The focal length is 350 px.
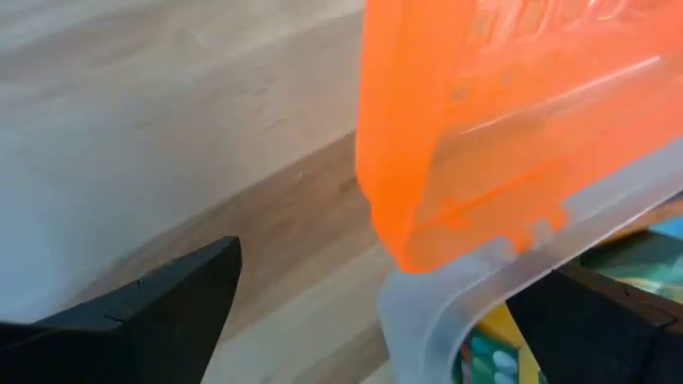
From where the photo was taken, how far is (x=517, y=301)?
0.315 ft

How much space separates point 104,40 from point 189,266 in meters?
0.09

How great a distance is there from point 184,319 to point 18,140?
0.08 m

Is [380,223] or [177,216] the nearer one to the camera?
[177,216]

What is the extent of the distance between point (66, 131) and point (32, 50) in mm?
27

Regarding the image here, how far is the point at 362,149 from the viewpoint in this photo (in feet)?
0.45

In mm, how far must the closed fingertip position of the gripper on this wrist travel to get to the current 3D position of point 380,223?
32

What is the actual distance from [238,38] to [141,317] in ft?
0.34

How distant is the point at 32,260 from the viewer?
104mm

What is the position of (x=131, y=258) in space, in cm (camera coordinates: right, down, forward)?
(-6.9, 2.1, 11.2)

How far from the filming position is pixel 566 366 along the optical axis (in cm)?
7.8

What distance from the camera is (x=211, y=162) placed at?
12.3 centimetres

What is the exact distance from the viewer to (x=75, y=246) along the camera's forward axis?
0.352 feet

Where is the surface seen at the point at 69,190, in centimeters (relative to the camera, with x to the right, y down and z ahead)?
(-8.6, -0.1, 10.8)

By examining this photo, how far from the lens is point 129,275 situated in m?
0.11

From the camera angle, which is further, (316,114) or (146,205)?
(316,114)

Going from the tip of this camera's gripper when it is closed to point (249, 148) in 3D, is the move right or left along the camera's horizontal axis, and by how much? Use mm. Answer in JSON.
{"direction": "left", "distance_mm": 45}

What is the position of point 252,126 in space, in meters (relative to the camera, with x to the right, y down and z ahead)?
(-0.034, -0.026, 0.128)

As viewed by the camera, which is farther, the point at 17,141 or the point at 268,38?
the point at 268,38

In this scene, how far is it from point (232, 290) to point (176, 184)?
0.04m

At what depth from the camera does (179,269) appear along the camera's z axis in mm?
79

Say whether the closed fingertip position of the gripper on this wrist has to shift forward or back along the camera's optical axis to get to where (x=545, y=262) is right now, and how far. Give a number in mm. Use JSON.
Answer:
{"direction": "back", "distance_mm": 22}

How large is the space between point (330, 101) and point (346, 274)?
0.07 meters

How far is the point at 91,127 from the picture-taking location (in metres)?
0.11

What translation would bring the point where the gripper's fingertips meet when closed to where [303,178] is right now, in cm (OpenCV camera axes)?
(-2.6, -2.5, 2.4)
